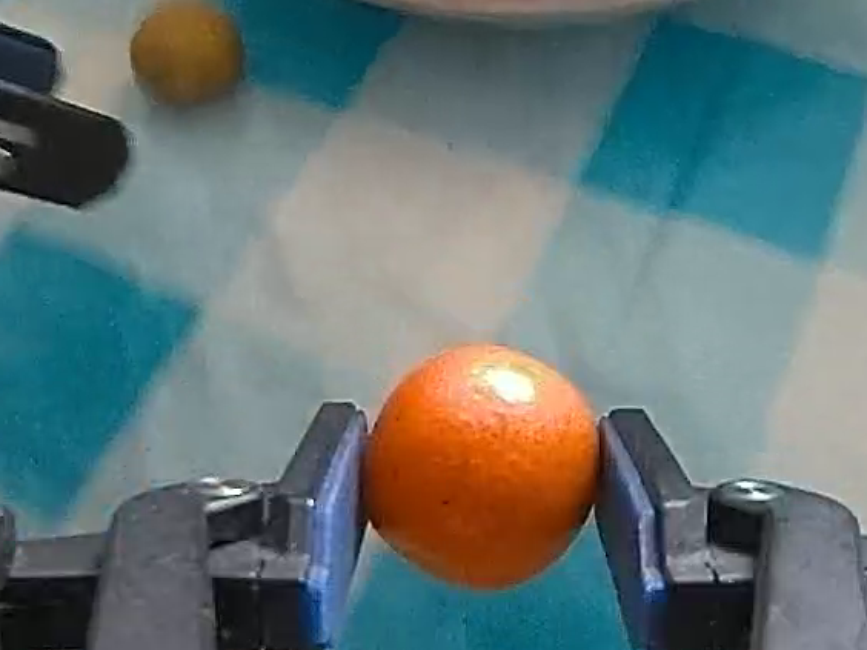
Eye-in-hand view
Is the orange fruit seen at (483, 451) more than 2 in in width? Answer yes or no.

No.

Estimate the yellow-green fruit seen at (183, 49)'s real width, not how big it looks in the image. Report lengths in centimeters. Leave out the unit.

2.6

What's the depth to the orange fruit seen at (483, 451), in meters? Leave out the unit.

0.129

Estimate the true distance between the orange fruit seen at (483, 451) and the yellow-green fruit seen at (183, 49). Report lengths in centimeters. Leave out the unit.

15.3

